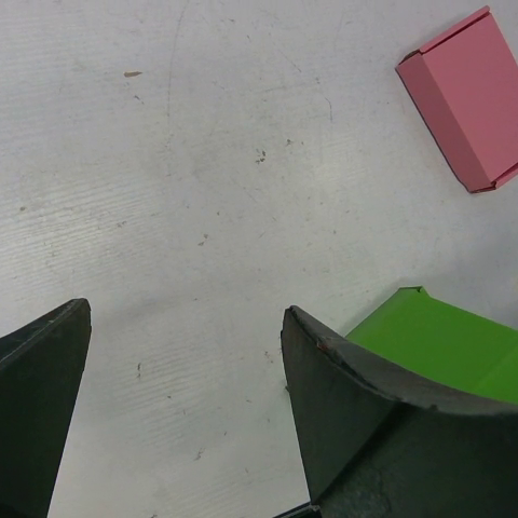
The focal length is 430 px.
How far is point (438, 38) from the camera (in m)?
0.33
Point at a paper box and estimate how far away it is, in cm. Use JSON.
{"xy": [441, 342], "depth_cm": 28.3}
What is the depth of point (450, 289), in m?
0.35
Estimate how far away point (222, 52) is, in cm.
31.8
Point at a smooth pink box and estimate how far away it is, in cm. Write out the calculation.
Pixel: (465, 83)
Edge pixels: (440, 35), (516, 173)
Apparent span = sqrt((516 - 440)^2 + (173 - 35)^2) = 158 px
True span: about 12.8 cm
Distance from the camera = focal length * true span / apparent span = 430 * 12.8 / 158 = 34.8 cm
